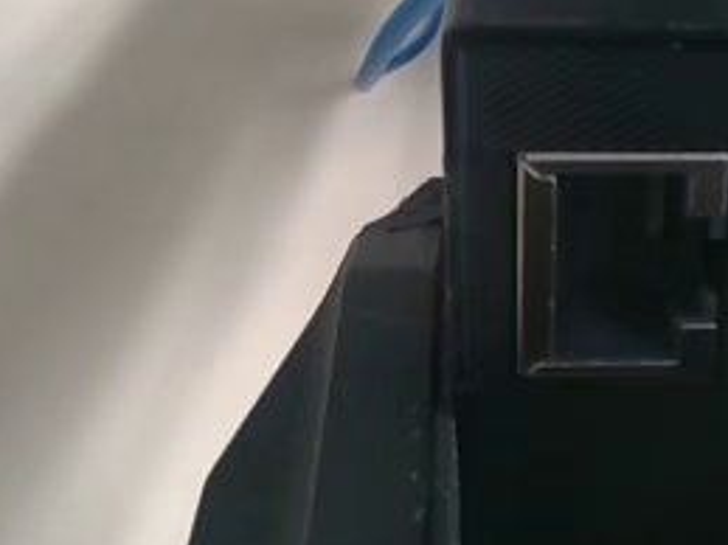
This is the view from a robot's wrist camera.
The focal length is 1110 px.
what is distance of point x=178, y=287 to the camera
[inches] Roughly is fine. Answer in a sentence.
The camera is separated from point x=178, y=287 by 11 inches.
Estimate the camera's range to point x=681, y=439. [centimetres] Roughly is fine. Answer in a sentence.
Point x=681, y=439 has a depth from the camera of 7 centimetres.
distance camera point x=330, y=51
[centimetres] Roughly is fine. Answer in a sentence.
In this image, the depth of point x=330, y=51 is roughly 37 centimetres.
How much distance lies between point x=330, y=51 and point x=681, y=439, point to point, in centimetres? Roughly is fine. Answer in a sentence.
A straight line from point x=330, y=51 to point x=681, y=439 would be 31 centimetres long.
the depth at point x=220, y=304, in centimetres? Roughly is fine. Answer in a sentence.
From the lens, point x=220, y=304 is about 28 centimetres away.
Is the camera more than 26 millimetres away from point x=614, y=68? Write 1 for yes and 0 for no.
1
